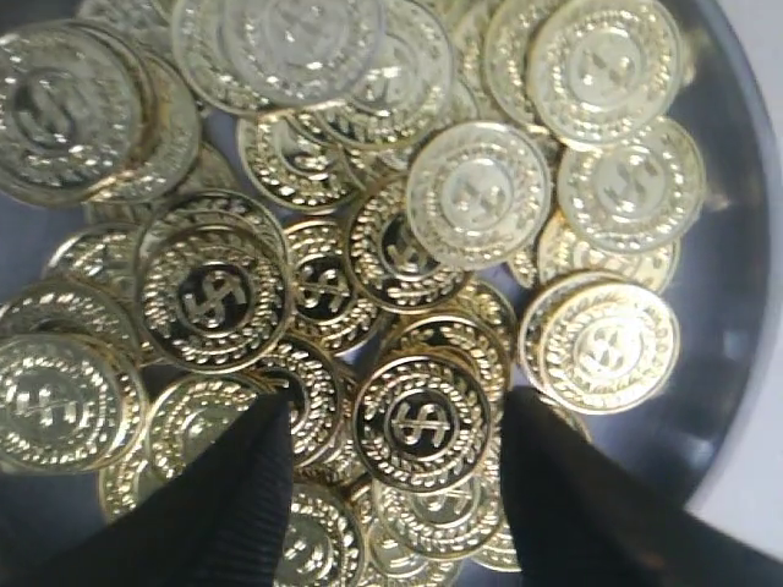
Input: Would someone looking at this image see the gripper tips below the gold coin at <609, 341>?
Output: Yes.
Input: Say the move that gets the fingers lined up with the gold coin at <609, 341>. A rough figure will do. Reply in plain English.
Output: The lateral and vertical move bringing the gripper in line with the gold coin at <609, 341> is 5cm to the right and 1cm up.
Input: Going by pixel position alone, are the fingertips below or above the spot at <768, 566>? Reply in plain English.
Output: In the picture, the fingertips are above the spot at <768, 566>.
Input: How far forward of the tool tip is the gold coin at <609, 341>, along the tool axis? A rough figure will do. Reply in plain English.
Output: For the fingertips to be even with the gold coin at <609, 341>, the arm must advance 3cm.
